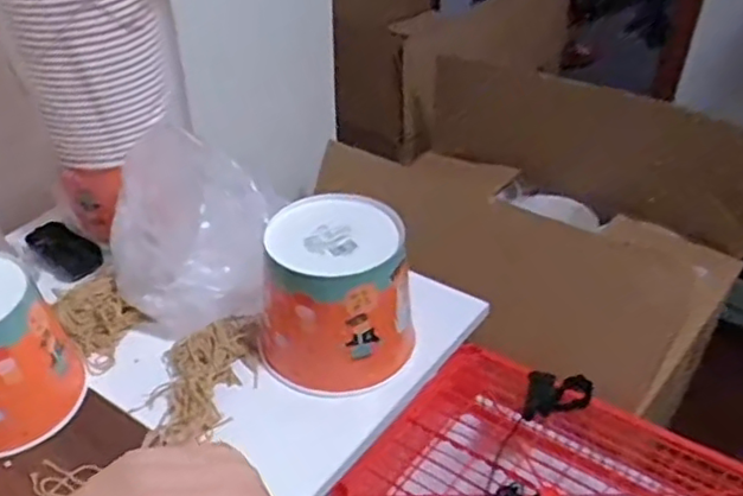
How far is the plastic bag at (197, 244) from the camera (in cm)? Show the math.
Edges: (173, 124), (173, 338)
Actual size ≈ 22.0 cm
Size in pixels = 338 - 124 = 214 px
Focal length ≈ 720 px
Depth = focal length · actual size / size in pixels = 720 · 22.0 / 214 = 74.0 cm
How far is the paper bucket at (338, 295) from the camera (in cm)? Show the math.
Edges: (338, 194), (338, 394)
Actual size ≈ 19.2 cm
Size in pixels = 394 - 194 = 200 px
Depth = focal length · actual size / size in pixels = 720 · 19.2 / 200 = 69.1 cm
